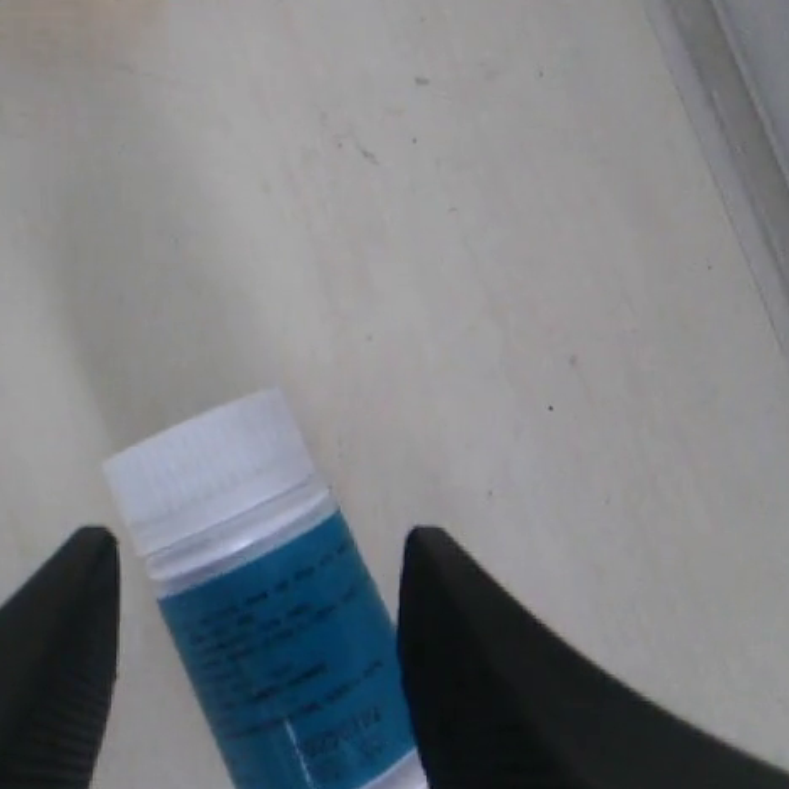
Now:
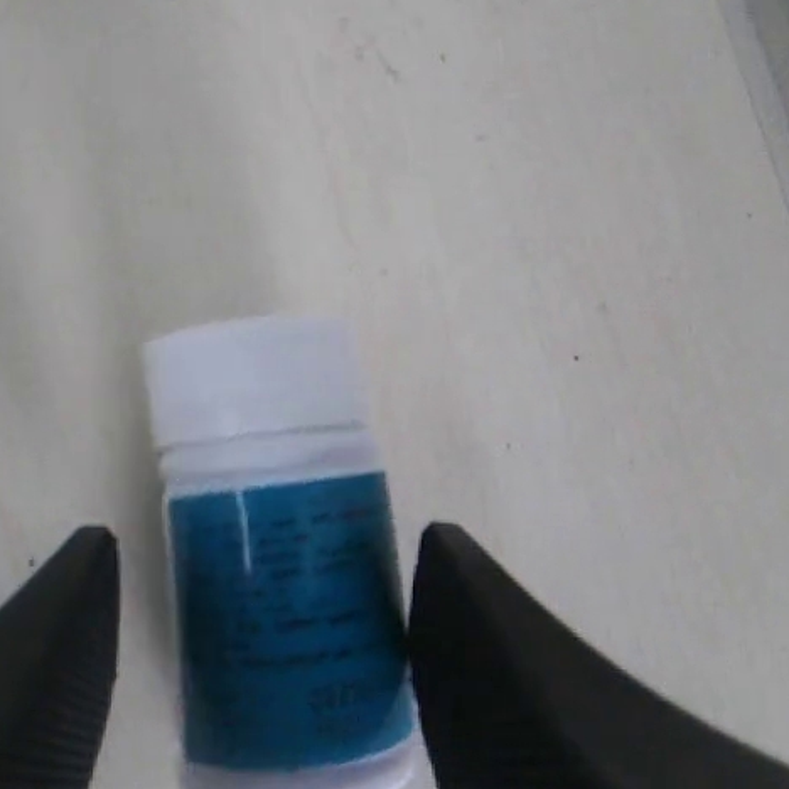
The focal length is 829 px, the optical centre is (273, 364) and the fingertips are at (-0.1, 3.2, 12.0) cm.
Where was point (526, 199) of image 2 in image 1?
[498, 264]
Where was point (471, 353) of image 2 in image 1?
[451, 408]
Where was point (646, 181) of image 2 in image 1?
[609, 241]
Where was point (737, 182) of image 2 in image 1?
[696, 238]
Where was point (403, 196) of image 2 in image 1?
[384, 268]
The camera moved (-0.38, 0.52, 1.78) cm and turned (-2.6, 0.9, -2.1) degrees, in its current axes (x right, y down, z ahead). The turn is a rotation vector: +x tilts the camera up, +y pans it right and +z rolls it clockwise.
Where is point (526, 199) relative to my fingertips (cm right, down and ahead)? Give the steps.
In image 1: (498, 264)
Lens distortion: small
Corrected for the turn = (498, 264) rotated by (2.6, -0.9, 2.1) degrees = (490, 234)
Shift in x = 490 − 526 = -36 px
Pixels from centre = 490 − 273 = 217 px
Depth = (focal length × move right − pixels from centre × move ahead) / shift = (829 × (-0.38) − 217 × 1.78) / (-36) = (-315.02 − 386.26) / (-36) = -701.28 / (-36) = 19.5 cm
Right of the camera = (x − centre x) × depth / focal length = (526 − 273) × 19.5 / 829 = 6.0 cm
Down from the camera = (y − centre y) × depth / focal length = (199 − 364) × 19.5 / 829 = -3.9 cm
Offset = (right, down, depth) − fingertips = (6.0, -3.9, 19.5) − (-0.1, 3.2, 12.0) = (6.1, -7.1, 7.5) cm
If I closed now, would that point be between the fingertips? no
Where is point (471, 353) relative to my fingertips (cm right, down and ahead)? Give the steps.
In image 1: (451, 408)
Lens distortion: small
Corrected for the turn = (451, 408) rotated by (2.6, -0.9, 2.1) degrees = (436, 376)
Shift in x = 436 − 471 = -35 px
Pixels from centre = 436 − 273 = 163 px
Depth = (focal length × move right − pixels from centre × move ahead) / shift = (829 × (-0.38) − 163 × 1.78) / (-35) = (-315.02 − 290.14) / (-35) = -605.16 / (-35) = 17.3 cm
Right of the camera = (x − centre x) × depth / focal length = (471 − 273) × 17.3 / 829 = 4.1 cm
Down from the camera = (y − centre y) × depth / focal length = (353 − 364) × 17.3 / 829 = -0.2 cm
Offset = (right, down, depth) − fingertips = (4.1, -0.2, 17.3) − (-0.1, 3.2, 12.0) = (4.2, -3.4, 5.3) cm
If I closed now, would that point be between the fingertips? no
